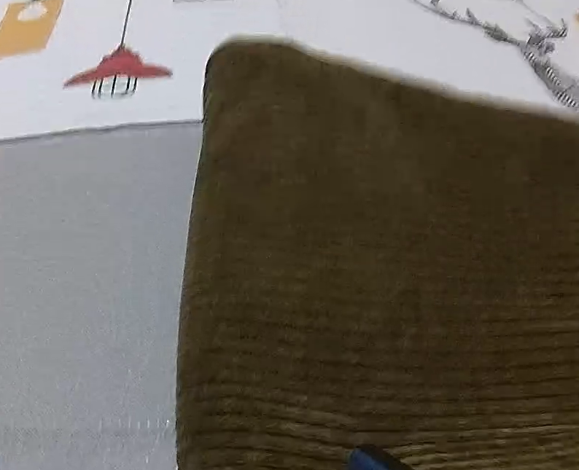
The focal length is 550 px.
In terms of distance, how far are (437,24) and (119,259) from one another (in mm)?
372

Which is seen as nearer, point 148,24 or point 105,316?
point 105,316

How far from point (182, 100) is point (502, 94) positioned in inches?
9.60

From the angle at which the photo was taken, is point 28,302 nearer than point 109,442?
No

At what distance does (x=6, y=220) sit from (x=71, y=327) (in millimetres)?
89

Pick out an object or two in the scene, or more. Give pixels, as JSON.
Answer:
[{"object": "olive-brown corduroy pants", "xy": [445, 286]}]

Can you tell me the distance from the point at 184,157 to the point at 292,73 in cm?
9.0

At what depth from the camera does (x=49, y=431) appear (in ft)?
0.65

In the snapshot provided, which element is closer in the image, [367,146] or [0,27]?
[367,146]

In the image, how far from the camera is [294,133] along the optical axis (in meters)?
0.24

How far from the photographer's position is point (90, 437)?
200 mm

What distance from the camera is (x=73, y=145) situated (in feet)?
1.05

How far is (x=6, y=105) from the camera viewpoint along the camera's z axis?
0.35 m

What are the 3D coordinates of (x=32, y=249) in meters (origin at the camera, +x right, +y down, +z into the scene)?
(-0.134, 0.005, 0.264)

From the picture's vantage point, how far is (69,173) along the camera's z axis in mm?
303

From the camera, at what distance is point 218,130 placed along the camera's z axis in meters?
0.24

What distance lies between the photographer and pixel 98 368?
0.22 metres

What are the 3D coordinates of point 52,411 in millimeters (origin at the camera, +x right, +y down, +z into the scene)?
(-99, 74, 206)
